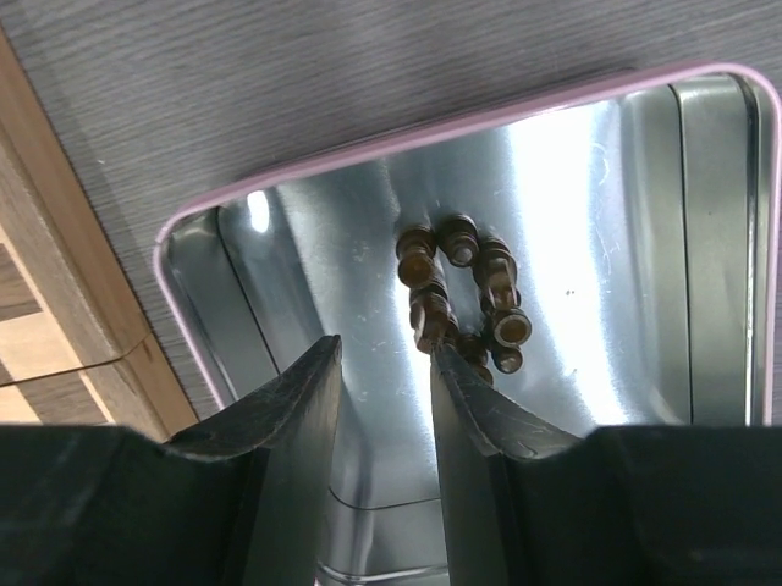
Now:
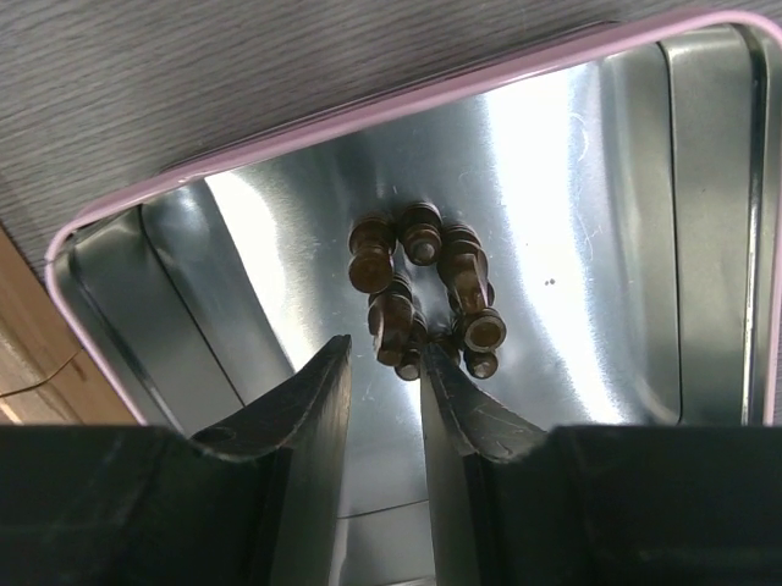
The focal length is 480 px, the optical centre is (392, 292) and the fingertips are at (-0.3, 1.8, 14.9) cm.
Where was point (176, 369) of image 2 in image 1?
[237, 352]
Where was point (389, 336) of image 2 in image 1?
[430, 327]
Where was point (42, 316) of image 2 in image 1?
[122, 301]
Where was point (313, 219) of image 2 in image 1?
[364, 225]
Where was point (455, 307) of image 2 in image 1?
[485, 308]
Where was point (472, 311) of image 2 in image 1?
[502, 308]
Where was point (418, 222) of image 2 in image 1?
[458, 230]
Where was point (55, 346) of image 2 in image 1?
[131, 327]
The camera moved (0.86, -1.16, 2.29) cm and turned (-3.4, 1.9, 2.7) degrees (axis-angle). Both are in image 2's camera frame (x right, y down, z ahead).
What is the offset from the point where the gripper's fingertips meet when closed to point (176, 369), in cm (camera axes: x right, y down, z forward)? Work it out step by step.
In image 1: (237, 352)
Lens distortion: small
Corrected for the turn = (237, 352) rotated by (3.4, -1.9, -2.7) degrees = (223, 331)
Disparity in x = 223 - 176 = 47 px
Pixels from centre = 223 - 392 = -169 px
Depth = (focal length * move right - pixels from centre * move ahead) / disparity = (480 * 0.86 - (-169) * 2.29) / 47 = (412.8 - (-387.01)) / 47 = 799.81 / 47 = 17.0 cm
Right of the camera = (x - centre x) * depth / focal length = (176 - 392) * 17.0 / 480 = -7.7 cm
Down from the camera = (y - centre y) * depth / focal length = (369 - 292) * 17.0 / 480 = 2.7 cm
From the fingertips = (right, down, depth) - fingertips = (-7.7, 2.7, 17.0) - (-0.3, 1.8, 14.9) = (-7.4, 0.9, 2.1) cm
Would closing now pinch that exact spot? no
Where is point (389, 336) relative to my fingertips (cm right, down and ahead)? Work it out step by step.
In image 1: (430, 327)
Lens distortion: small
Corrected for the turn = (430, 327) rotated by (3.4, -1.9, -2.7) degrees = (415, 297)
Disparity in y = 297 - 336 = -39 px
Pixels from centre = 297 - 292 = 5 px
Depth = (focal length * move down - pixels from centre * move ahead) / disparity = (480 * (-1.16) - 5 * 2.29) / (-39) = (-556.8 - 11.45) / (-39) = -568.25 / (-39) = 14.6 cm
Right of the camera = (x - centre x) * depth / focal length = (389 - 392) * 14.6 / 480 = -0.1 cm
Down from the camera = (y - centre y) * depth / focal length = (336 - 292) * 14.6 / 480 = 1.3 cm
From the fingertips = (right, down, depth) - fingertips = (-0.1, 1.3, 14.6) - (-0.3, 1.8, 14.9) = (0.2, -0.5, -0.3) cm
Would closing now pinch that exact spot? yes
